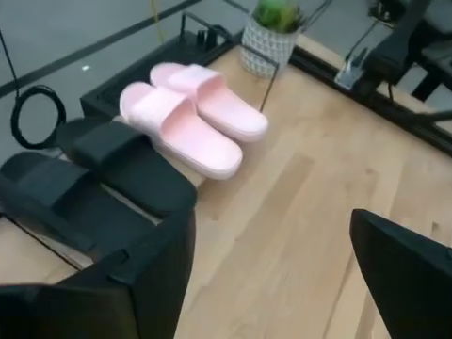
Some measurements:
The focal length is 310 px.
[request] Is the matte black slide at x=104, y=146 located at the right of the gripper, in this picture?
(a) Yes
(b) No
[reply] (b)
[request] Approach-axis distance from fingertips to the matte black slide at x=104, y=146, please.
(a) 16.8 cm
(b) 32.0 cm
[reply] (b)
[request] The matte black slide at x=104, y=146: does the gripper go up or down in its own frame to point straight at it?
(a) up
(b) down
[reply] (b)
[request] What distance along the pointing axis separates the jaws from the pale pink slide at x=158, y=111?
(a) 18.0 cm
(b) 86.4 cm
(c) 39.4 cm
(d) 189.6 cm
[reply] (c)
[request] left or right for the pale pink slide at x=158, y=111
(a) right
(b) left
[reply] (b)
